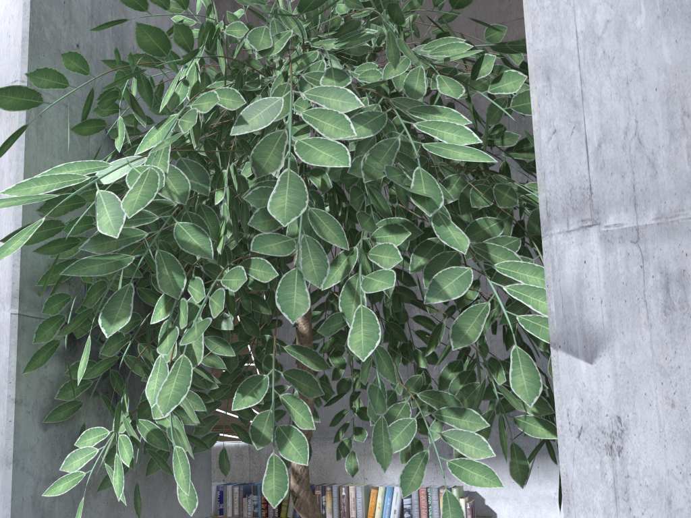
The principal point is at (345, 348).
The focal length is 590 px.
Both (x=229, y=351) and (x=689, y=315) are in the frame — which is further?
(x=229, y=351)

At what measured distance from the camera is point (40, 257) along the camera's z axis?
92 centimetres

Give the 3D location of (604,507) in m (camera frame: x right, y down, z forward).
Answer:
(0.24, 0.15, 0.55)

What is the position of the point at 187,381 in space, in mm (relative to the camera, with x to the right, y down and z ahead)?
(-153, 32, 572)

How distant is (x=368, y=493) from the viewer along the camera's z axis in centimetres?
397

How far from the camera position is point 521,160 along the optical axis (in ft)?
3.48

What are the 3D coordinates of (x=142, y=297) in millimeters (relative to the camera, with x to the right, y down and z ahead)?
(-354, -88, 1030)

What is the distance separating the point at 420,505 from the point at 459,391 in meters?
3.08

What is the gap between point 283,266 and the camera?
1250 mm

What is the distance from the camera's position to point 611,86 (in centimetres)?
59

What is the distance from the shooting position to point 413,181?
0.64 m

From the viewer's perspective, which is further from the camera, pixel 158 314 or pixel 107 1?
pixel 107 1

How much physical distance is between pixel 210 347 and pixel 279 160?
1.51 ft

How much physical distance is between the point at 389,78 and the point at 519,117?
3644mm

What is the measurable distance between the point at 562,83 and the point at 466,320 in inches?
10.2

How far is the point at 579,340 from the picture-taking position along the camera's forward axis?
0.57 m

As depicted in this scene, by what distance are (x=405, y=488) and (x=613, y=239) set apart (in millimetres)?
353

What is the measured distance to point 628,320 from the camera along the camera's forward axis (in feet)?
1.83

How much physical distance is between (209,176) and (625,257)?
50cm

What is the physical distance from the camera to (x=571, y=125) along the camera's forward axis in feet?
1.96

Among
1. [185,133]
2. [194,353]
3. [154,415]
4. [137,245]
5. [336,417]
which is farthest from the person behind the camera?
[336,417]

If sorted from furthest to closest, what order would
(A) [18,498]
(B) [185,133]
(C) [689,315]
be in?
(A) [18,498] > (B) [185,133] > (C) [689,315]
